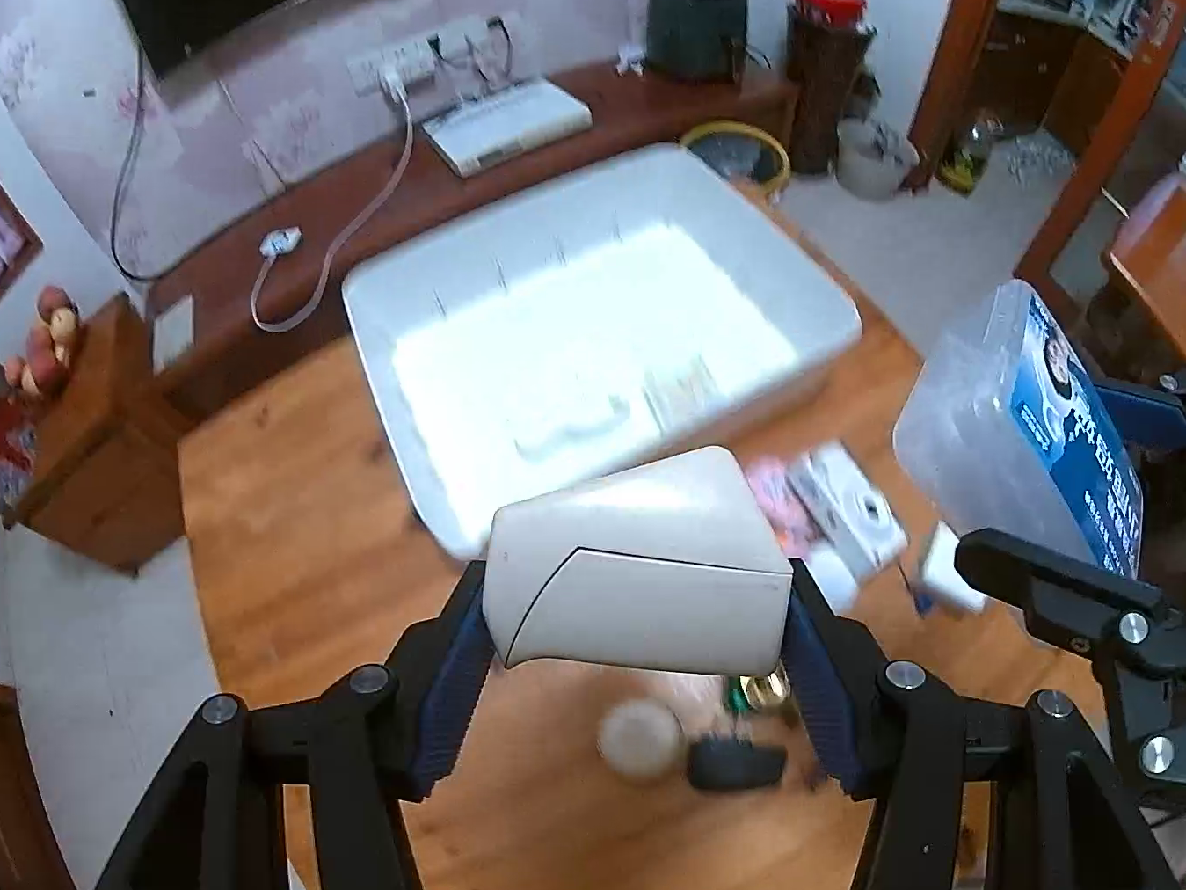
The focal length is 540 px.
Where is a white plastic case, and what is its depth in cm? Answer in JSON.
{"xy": [640, 558], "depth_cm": 10.3}
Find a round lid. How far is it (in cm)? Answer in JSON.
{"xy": [640, 738], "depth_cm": 27.2}
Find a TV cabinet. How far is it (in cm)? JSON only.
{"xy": [491, 188], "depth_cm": 92.6}
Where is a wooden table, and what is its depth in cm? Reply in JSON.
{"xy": [297, 514], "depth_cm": 34.7}
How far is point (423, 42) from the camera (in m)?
0.89
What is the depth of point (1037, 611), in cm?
9.2
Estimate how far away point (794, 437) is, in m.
0.38
